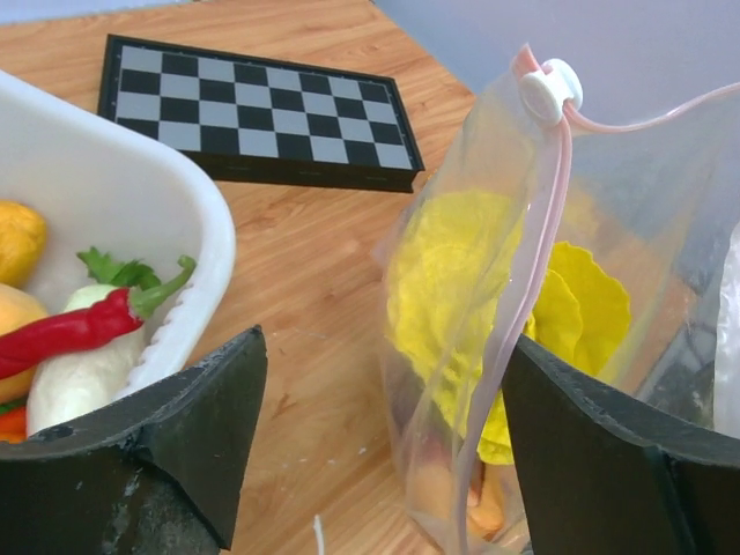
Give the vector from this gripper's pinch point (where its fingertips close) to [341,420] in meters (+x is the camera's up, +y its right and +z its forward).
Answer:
(-0.095, -0.026, 0.249)

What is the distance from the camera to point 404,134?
0.56m

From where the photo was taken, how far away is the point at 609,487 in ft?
0.23

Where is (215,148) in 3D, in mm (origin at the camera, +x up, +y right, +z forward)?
(120, -143, 471)

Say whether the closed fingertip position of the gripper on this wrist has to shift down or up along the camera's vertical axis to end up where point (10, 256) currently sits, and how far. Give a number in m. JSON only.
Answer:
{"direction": "up", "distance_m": 0.033}

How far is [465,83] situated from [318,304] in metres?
0.53

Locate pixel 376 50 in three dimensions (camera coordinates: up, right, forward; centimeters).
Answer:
(32.8, 1.0, 72.2)

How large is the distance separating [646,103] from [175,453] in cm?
72.5

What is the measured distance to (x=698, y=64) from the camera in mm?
576

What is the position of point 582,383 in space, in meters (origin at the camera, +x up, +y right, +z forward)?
(-0.022, 0.044, 0.100)

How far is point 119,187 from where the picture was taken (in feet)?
1.10

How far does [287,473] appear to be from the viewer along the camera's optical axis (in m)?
0.36

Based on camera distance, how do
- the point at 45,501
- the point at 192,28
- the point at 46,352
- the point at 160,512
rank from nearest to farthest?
the point at 45,501 < the point at 160,512 < the point at 46,352 < the point at 192,28

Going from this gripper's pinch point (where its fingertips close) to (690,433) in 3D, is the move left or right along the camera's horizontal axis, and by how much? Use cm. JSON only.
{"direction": "right", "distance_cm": 4.7}

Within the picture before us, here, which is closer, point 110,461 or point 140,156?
point 110,461

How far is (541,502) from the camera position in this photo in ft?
0.33

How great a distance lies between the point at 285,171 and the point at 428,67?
1.161ft

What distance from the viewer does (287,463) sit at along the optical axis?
368 millimetres

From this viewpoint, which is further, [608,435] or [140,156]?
[140,156]

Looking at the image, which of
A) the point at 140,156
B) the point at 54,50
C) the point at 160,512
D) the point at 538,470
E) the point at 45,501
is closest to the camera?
the point at 45,501

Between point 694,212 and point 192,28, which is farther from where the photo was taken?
point 192,28

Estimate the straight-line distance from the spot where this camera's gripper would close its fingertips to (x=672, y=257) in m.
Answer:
0.12

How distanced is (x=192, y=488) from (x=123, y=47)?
549 millimetres

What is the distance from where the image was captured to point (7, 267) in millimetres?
345

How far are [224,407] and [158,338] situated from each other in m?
0.15

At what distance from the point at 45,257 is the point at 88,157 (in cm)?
11.1

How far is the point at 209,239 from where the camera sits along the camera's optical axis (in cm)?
27.9
